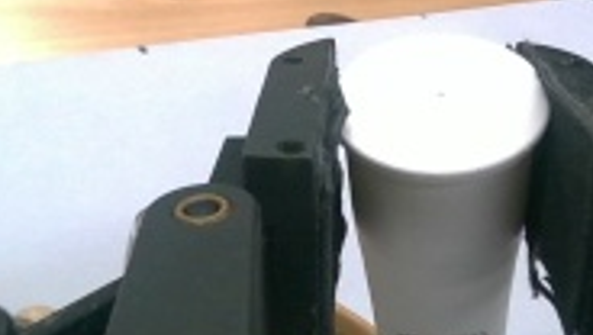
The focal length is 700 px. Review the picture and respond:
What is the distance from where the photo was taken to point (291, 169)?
0.08m

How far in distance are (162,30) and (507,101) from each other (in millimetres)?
345

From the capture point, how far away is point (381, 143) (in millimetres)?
94

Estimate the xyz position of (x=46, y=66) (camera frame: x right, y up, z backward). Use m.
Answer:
(-0.117, 0.048, -0.336)

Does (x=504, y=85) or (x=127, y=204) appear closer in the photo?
(x=504, y=85)

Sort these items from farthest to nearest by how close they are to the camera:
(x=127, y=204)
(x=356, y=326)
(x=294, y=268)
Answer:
(x=127, y=204)
(x=356, y=326)
(x=294, y=268)

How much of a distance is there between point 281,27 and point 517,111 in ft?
1.20

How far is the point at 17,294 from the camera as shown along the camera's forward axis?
0.25m

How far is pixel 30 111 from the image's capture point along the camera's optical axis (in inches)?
12.25

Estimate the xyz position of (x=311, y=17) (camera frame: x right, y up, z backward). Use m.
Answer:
(0.010, 0.101, -0.467)

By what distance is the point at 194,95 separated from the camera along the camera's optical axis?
1.135ft

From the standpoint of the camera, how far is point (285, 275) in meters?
0.09

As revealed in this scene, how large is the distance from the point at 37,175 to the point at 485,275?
0.22 m

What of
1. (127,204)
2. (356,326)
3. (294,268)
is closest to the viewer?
(294,268)

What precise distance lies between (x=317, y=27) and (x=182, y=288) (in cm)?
37.1

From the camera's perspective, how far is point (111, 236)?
0.892ft

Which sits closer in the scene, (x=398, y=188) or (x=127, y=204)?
(x=398, y=188)

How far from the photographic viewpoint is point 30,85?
0.32 m

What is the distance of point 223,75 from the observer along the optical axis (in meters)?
0.36

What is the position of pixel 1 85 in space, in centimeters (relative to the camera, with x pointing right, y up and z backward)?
(-13.0, 3.7, -32.0)

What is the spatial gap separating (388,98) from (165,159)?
0.715 ft

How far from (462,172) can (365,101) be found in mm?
20
